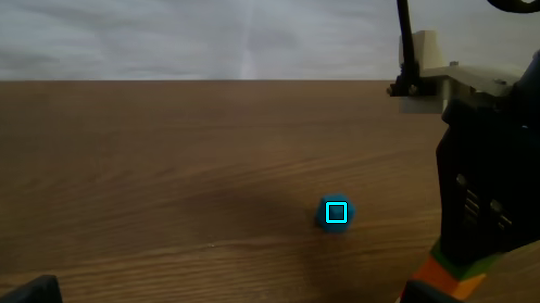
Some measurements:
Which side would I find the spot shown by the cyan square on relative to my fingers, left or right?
Right.

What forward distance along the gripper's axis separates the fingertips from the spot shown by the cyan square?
0.233 m.

